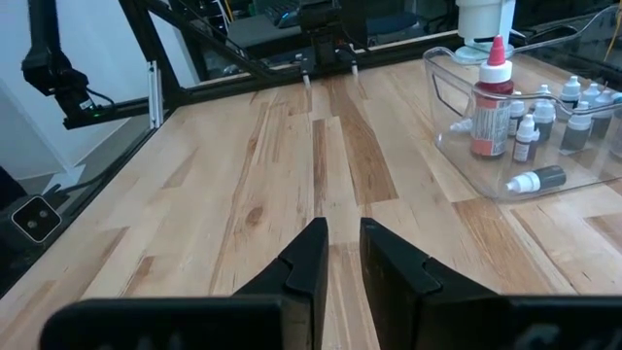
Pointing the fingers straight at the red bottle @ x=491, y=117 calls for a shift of 15.7 cm to the right and 0.4 cm up.
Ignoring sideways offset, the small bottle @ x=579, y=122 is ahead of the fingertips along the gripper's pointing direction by 20.9 cm.
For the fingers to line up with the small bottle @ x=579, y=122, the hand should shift 25.1 cm to the right.
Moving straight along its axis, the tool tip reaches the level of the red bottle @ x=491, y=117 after 20.0 cm.
